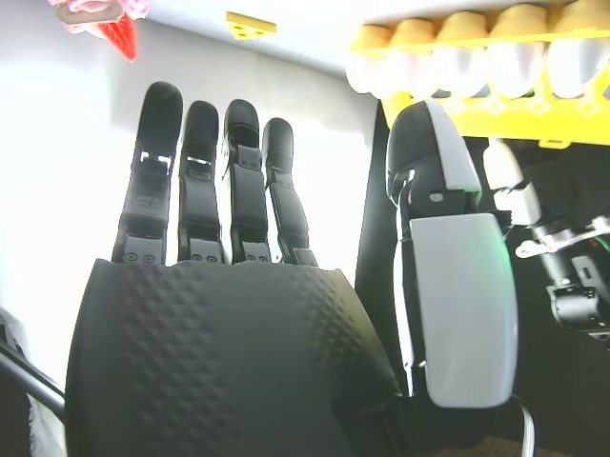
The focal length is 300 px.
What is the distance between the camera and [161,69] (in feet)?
1.115

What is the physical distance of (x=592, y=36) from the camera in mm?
203

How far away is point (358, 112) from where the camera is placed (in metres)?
0.511

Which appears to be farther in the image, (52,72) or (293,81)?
(293,81)

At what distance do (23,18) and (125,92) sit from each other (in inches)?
4.13

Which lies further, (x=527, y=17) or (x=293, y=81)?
(x=293, y=81)

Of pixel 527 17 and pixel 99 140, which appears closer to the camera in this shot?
pixel 527 17

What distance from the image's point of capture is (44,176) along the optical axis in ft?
1.055

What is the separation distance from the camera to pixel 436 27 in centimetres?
26.5

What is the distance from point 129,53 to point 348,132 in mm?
367

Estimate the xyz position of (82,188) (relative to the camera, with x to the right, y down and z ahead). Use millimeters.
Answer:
(-261, -56, 341)

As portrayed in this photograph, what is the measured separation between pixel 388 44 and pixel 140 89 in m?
0.274

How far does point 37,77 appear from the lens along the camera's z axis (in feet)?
0.972

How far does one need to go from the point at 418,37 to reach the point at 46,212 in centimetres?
42.6

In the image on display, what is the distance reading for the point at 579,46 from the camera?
21.1cm

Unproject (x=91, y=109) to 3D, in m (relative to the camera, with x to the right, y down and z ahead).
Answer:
(-0.241, -0.142, 0.325)

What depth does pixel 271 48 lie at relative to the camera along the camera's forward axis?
38.2 centimetres

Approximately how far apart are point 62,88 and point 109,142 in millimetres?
67

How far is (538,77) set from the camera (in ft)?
0.810

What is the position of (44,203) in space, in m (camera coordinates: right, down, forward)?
(-0.296, -0.038, 0.327)

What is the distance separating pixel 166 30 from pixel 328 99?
0.787 feet
